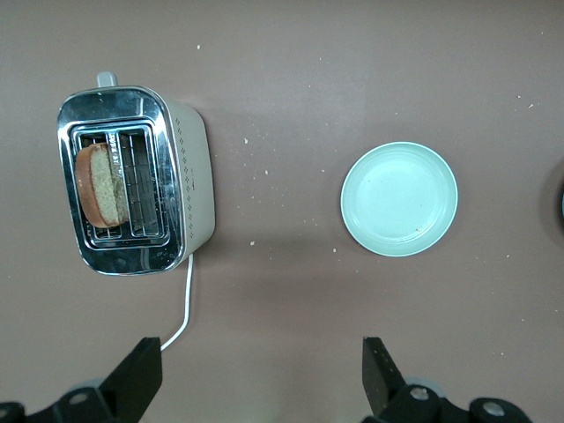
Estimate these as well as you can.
By my estimate, the toaster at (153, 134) is 42.9 cm from the camera.
The up/down offset of the toaster from the tool axis, in the end effector's frame, is 14.0 cm up.
To center on the toaster, the arm must translate left.
The axial distance from the jaws to the bread is 25.6 cm.
